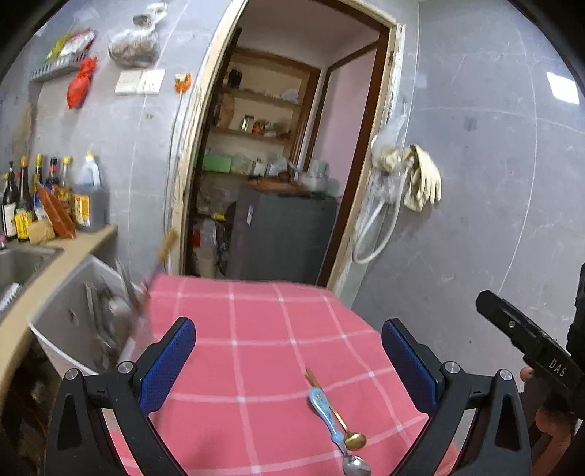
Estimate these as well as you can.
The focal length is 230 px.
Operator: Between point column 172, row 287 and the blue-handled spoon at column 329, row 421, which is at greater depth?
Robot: point column 172, row 287
